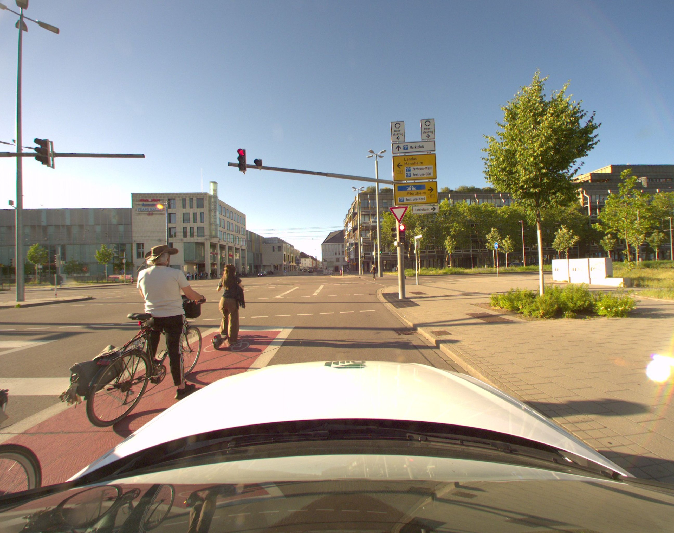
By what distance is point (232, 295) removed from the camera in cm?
516

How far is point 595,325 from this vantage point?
5160mm

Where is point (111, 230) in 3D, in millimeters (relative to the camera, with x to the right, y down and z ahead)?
(-54847, -8038, 60028)

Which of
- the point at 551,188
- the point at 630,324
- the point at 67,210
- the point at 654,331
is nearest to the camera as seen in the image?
the point at 654,331

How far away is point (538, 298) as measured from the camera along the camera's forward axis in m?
6.45

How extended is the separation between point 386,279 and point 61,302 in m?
21.7

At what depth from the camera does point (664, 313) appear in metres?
5.77

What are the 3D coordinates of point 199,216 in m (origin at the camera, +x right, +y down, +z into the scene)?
(-34.84, -11.73, 61.56)

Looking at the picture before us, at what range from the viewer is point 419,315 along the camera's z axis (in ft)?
24.5

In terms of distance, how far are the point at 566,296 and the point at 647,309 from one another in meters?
1.92

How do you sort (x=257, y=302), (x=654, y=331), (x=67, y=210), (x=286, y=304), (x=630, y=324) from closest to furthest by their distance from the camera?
(x=654, y=331)
(x=630, y=324)
(x=286, y=304)
(x=257, y=302)
(x=67, y=210)

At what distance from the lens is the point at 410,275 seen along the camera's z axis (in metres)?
29.5

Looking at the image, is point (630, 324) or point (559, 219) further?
point (559, 219)

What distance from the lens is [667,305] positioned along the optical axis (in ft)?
21.8

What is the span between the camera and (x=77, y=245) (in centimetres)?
5928

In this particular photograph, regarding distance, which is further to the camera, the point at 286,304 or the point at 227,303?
the point at 286,304

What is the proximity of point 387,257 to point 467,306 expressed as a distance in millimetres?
58765

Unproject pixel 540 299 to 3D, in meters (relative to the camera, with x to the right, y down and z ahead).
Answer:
(5.06, 0.87, 6.41)

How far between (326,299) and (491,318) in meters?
6.85

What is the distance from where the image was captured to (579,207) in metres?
58.8

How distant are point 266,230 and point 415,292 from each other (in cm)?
2552

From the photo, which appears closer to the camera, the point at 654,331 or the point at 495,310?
the point at 654,331

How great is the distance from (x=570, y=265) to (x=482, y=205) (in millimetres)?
50128
